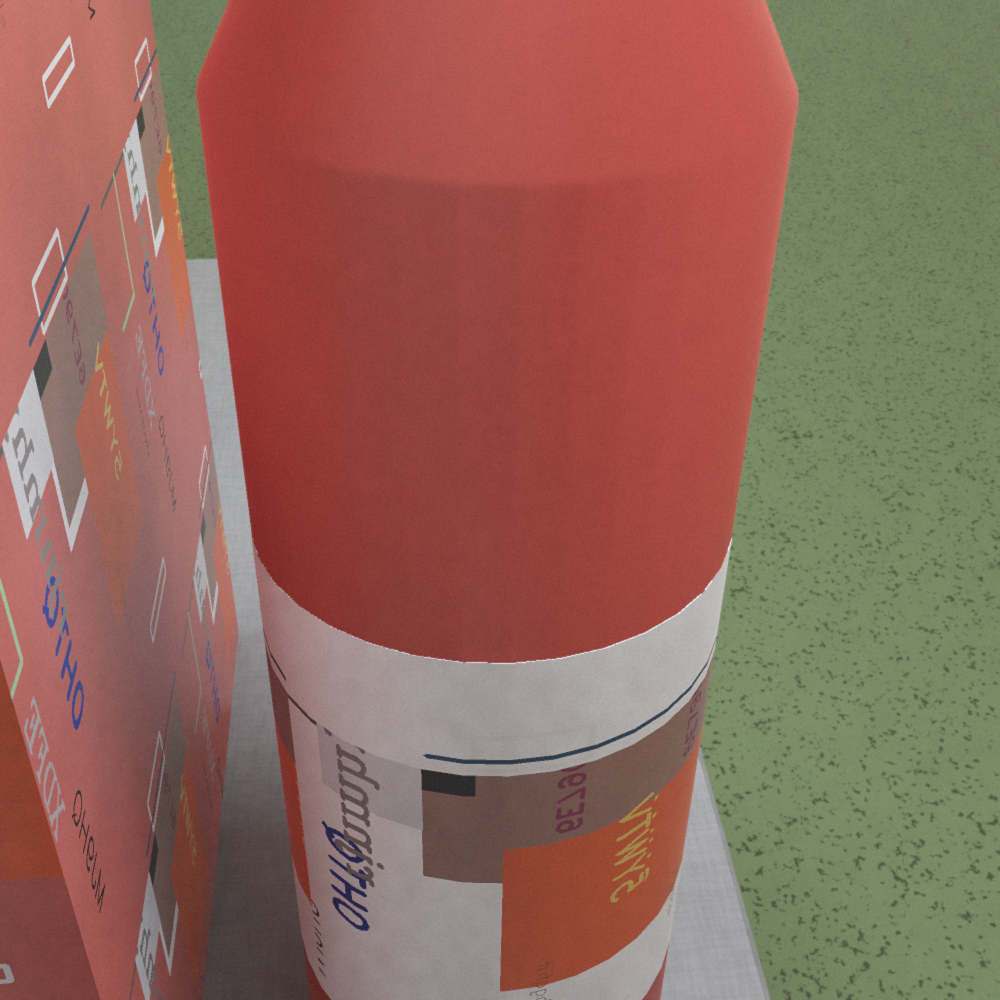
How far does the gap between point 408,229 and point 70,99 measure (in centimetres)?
10.1

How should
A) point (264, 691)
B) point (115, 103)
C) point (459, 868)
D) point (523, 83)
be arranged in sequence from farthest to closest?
point (264, 691), point (115, 103), point (459, 868), point (523, 83)

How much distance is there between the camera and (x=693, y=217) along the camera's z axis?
15.8 centimetres

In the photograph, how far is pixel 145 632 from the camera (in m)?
0.263

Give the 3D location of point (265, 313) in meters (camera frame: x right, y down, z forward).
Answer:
(-0.033, -0.026, 0.173)

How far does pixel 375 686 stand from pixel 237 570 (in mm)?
269

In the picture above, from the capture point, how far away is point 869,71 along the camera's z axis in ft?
11.363

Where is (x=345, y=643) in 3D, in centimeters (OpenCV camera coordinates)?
(-2.5, 2.3, 19.9)

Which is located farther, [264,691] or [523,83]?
[264,691]

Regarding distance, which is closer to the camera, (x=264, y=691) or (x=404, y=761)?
(x=404, y=761)

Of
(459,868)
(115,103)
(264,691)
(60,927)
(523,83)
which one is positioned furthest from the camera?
(264,691)

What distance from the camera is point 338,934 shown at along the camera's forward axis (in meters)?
0.251

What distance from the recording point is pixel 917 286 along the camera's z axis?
2316mm

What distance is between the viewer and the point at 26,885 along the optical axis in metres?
0.190

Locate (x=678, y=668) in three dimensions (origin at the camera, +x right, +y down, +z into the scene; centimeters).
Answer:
(3.1, 2.9, 21.2)

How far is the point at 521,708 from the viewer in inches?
7.79

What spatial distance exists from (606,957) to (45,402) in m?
0.152

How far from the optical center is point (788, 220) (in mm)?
2569

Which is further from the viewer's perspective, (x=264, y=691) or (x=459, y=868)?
(x=264, y=691)

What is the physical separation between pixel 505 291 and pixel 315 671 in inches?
3.26

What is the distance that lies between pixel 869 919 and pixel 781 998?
0.426ft

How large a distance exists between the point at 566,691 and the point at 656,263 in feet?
0.240

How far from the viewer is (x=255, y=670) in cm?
41.4
